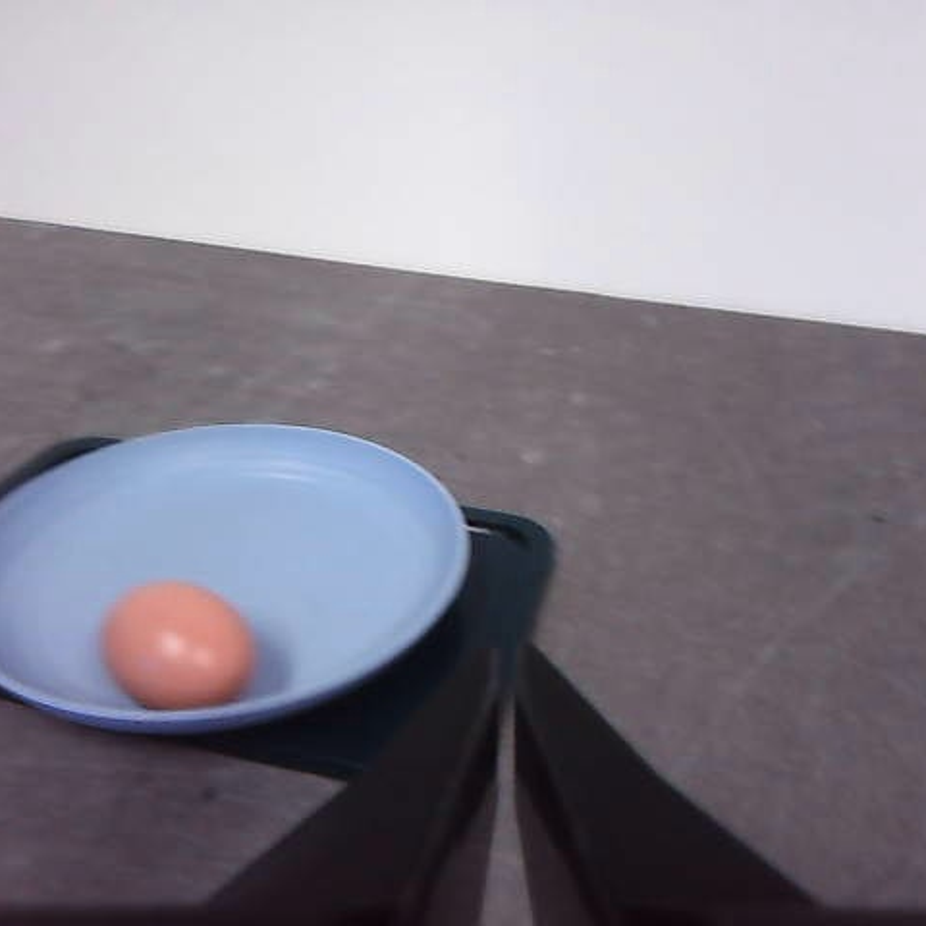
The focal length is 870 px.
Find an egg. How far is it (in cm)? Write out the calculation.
Pixel: (174, 641)
Opposite edges: (103, 645), (253, 645)
Size in the image = 253 - 103 = 150 px
Physical size ~ 5.0 cm
Distance = focal length * physical size / size in the image = 870 * 5.0 / 150 = 29.0 cm
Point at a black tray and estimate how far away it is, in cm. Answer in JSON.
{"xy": [334, 741], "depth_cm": 30.9}
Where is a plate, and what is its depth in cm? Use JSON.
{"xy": [321, 531], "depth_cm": 40.8}
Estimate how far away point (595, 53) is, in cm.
65.1
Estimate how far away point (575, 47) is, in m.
0.652
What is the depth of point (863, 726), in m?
0.340
